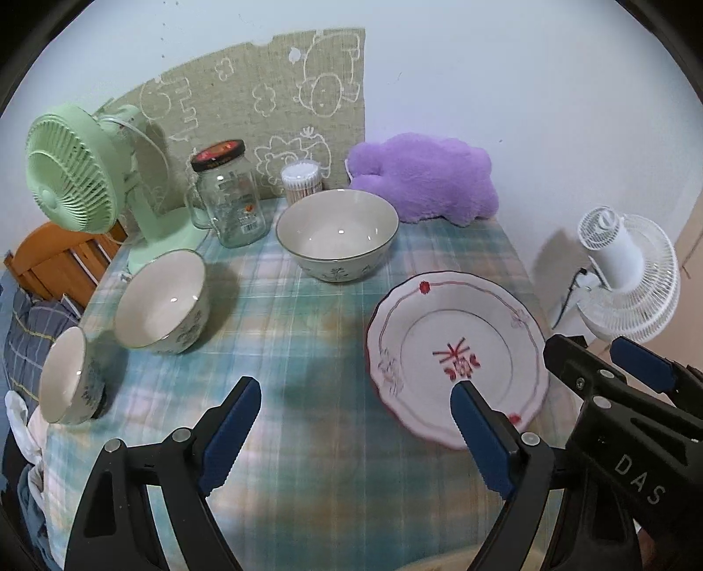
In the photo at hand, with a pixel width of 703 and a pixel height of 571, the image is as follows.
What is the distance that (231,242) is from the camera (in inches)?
13.35

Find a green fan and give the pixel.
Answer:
[75,176]

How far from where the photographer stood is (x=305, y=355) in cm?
25.2

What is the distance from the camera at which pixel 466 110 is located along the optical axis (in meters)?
0.30

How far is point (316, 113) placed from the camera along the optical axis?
1.045 feet

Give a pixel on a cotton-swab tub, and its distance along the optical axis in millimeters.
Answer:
(301,180), 328 millimeters

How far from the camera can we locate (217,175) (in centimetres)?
26.6

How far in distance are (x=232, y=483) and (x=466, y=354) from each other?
0.24 meters

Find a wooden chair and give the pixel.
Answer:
(48, 259)

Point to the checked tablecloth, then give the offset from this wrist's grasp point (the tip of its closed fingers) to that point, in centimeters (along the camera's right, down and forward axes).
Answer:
(303, 352), offset (-4.8, 0.9, 12.4)

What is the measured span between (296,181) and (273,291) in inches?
6.02

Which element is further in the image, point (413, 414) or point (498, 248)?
point (498, 248)

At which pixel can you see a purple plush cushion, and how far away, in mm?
(426,180), 320 mm

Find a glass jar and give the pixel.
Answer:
(229,198)

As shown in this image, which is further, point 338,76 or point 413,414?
point 338,76

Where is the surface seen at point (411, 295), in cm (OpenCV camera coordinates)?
(5.5, -1.1, 25.6)

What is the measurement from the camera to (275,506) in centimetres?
16.9

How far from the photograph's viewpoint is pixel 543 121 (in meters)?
0.28

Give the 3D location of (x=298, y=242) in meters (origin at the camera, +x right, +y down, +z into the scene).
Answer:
(-0.061, -0.070, 0.285)

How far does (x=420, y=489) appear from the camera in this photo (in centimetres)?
17.5

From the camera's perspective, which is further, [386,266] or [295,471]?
[386,266]

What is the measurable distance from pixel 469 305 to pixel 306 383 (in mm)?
180

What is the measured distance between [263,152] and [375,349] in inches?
13.96
